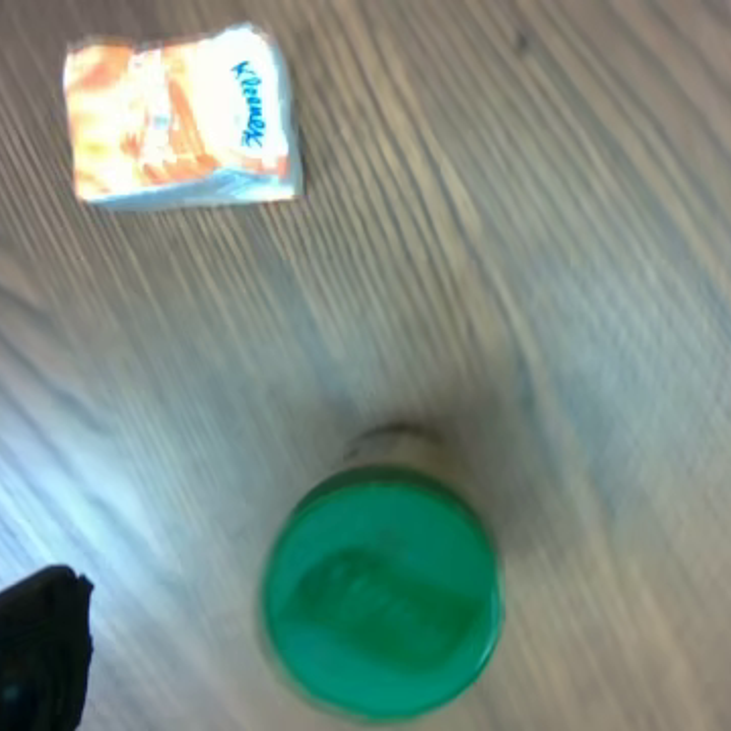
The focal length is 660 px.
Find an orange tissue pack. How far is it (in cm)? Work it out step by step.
Location: (181, 104)
Endpoints: (69, 131), (290, 109)
Size in the image = sqrt((290 - 69)^2 + (131 - 109)^2) = 222 px
Physical size ≈ 7.5 cm
Distance = focal length * physical size / size in the image = 660 * 7.5 / 222 = 22.3 cm
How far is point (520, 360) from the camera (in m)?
0.254
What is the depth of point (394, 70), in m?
0.248
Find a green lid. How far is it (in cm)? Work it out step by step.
Location: (380, 595)
Endpoints: (296, 509), (470, 683)
Size in the image = sqrt((470 - 296)^2 + (683 - 509)^2) = 246 px
Physical size ≈ 6.4 cm
Distance = focal length * physical size / size in the image = 660 * 6.4 / 246 = 17.2 cm
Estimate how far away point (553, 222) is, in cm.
25.1
